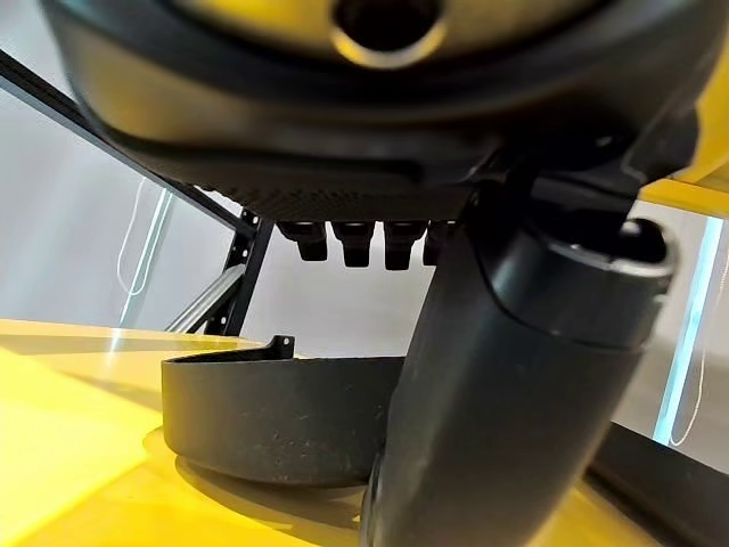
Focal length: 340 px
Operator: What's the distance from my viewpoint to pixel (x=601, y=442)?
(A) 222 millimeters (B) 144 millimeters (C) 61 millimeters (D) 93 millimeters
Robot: B
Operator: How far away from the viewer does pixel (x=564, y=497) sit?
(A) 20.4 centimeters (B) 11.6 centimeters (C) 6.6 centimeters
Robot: C
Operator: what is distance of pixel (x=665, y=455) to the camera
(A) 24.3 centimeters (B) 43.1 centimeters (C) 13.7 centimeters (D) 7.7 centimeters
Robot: C
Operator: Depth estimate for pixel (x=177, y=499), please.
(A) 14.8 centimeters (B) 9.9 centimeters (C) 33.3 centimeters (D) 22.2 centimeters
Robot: B
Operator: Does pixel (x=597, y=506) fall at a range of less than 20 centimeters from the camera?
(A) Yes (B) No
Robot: A
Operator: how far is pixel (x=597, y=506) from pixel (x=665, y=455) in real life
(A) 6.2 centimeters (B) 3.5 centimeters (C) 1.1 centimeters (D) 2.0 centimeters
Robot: B
